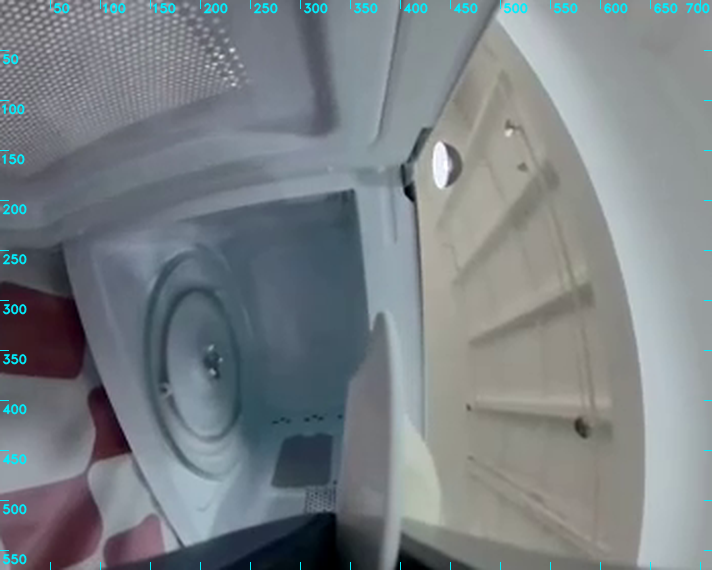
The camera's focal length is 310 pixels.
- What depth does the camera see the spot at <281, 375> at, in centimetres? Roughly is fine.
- 46cm
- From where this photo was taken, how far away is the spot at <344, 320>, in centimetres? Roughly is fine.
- 45cm
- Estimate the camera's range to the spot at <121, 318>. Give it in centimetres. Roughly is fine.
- 20cm
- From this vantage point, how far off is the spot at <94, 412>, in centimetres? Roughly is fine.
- 18cm
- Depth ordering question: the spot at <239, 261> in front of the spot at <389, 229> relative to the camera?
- no
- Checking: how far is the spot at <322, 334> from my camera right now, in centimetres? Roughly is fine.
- 46cm
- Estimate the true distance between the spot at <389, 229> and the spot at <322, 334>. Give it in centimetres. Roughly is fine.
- 30cm
